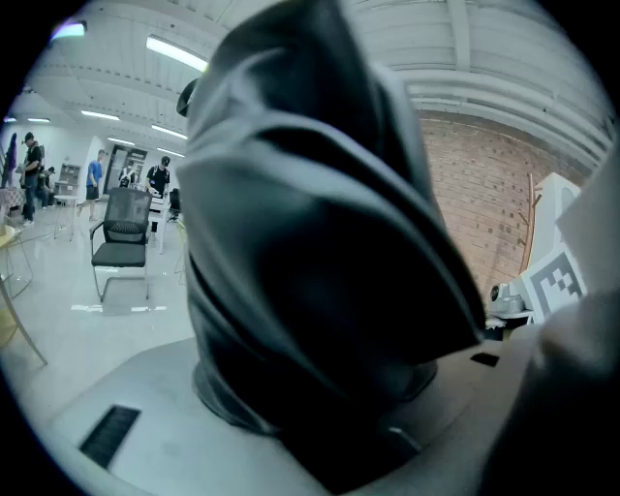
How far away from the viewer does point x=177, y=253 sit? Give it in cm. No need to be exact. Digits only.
187

